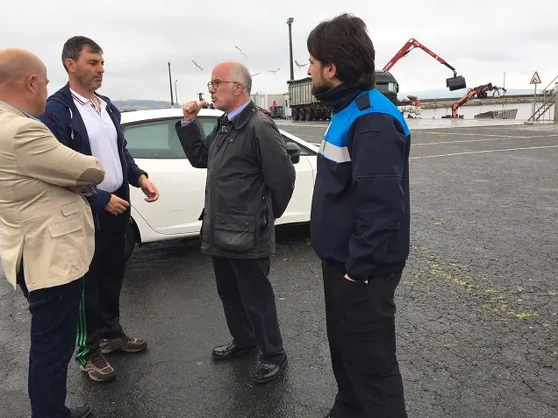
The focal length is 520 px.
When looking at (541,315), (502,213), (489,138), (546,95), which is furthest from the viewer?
(546,95)

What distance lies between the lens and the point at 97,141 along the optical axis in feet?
9.79

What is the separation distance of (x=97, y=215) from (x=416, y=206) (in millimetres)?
5550

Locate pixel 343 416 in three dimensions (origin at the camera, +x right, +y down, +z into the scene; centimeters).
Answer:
(32, 102, 254)

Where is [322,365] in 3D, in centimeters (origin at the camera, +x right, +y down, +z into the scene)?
(27, 97, 321)

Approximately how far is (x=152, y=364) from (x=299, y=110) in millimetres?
38652

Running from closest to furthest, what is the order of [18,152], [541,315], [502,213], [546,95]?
[18,152] → [541,315] → [502,213] → [546,95]

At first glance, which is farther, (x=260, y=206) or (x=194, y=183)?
(x=194, y=183)

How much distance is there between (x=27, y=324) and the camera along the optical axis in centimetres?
396

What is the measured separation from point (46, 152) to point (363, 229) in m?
1.36

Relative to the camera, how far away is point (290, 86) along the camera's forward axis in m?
43.2

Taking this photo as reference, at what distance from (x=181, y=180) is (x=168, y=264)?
0.90 meters

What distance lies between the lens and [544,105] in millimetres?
29784

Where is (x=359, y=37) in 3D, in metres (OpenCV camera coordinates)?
(0.31, -0.67, 2.03)

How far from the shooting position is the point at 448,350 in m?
3.34

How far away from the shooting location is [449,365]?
3144 mm

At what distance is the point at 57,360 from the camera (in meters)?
2.52

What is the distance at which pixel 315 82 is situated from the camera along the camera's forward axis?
86.2 inches

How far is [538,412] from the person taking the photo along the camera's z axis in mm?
2660

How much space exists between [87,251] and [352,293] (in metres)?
1.30

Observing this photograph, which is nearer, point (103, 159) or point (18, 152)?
point (18, 152)

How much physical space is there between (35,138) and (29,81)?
289 mm
